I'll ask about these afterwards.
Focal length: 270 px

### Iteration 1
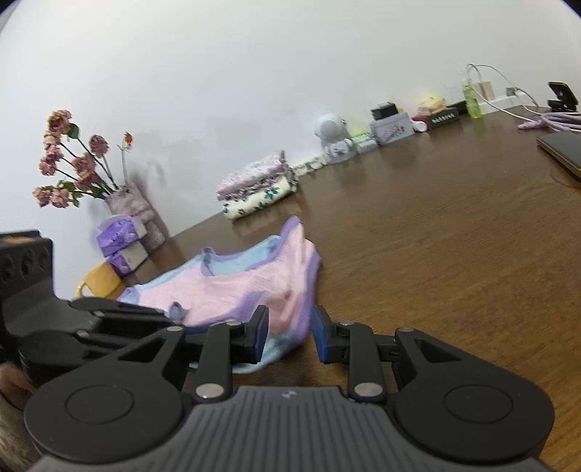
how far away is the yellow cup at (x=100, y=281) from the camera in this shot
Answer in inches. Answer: approximately 23.7 inches
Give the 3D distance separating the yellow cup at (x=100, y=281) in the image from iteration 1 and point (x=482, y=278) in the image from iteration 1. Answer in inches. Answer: approximately 31.2 inches
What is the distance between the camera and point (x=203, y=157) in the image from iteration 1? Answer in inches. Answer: approximately 30.7 inches

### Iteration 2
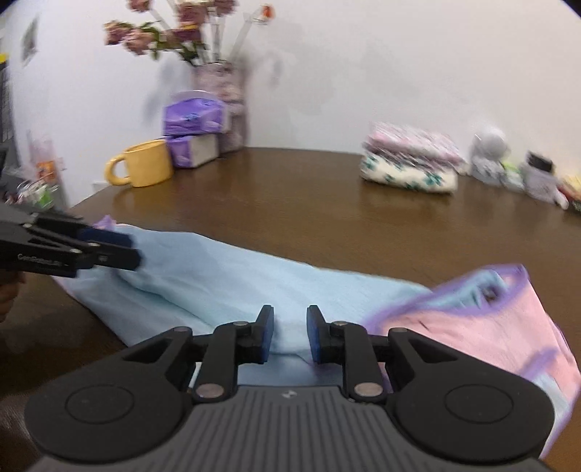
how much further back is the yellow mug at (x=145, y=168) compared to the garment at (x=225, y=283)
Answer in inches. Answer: approximately 9.4 inches
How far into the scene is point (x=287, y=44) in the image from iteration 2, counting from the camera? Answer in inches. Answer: approximately 21.7 inches
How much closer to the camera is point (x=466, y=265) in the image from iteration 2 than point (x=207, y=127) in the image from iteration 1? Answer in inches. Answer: 19.5 inches
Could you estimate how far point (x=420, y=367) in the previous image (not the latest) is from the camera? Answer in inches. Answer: approximately 2.4 inches
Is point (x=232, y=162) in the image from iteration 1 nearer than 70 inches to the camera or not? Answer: yep
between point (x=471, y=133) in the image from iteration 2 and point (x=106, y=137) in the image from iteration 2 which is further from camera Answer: point (x=106, y=137) in the image from iteration 2
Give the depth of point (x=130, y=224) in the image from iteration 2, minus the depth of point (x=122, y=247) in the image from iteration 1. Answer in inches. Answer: -13.2 inches
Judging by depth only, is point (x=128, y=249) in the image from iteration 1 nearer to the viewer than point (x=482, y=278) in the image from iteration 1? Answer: nope
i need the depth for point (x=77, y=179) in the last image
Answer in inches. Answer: approximately 44.8 inches
